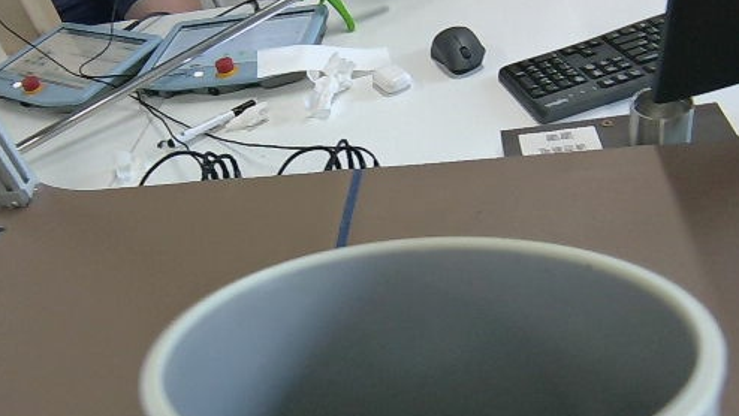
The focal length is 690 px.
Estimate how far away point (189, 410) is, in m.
0.149
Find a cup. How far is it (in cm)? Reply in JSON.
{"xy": [421, 404], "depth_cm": 17.2}
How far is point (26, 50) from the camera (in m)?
1.315
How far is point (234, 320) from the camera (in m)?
0.158
